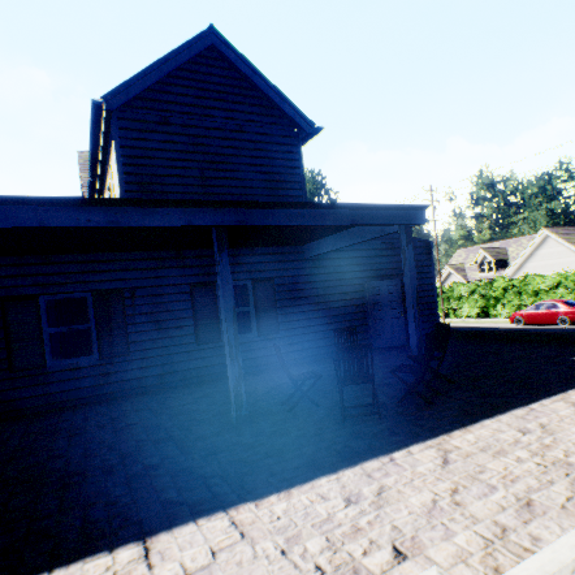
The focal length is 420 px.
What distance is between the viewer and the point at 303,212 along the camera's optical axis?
7079 mm

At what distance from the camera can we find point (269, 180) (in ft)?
40.9

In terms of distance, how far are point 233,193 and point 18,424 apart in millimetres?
7398

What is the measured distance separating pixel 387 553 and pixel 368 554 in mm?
130

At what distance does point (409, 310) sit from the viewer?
844cm

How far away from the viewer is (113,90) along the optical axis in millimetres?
10288

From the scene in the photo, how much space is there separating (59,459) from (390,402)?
16.3 ft

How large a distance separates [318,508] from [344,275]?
10.1 m

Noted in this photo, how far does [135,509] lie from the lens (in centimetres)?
408

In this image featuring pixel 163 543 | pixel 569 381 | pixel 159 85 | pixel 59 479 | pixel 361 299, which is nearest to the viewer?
pixel 163 543

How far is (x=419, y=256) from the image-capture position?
14719 mm

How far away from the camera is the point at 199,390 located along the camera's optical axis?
9807mm

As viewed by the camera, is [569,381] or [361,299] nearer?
[569,381]

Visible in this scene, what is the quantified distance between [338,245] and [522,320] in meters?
21.3

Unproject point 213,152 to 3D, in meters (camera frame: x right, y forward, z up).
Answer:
(-1.98, 11.82, 3.68)

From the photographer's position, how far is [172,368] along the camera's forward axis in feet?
35.7

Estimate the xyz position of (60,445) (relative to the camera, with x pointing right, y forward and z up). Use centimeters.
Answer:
(-351, 667, -247)

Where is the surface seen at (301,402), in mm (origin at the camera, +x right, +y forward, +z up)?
(261, 7497, -2105)

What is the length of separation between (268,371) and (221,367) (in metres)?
1.27

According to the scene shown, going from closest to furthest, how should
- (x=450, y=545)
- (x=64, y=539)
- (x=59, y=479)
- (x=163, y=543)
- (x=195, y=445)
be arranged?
(x=450, y=545) → (x=163, y=543) → (x=64, y=539) → (x=59, y=479) → (x=195, y=445)

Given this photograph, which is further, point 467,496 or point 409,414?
point 409,414

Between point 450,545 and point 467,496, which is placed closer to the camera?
point 450,545

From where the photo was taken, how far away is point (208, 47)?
11.5m
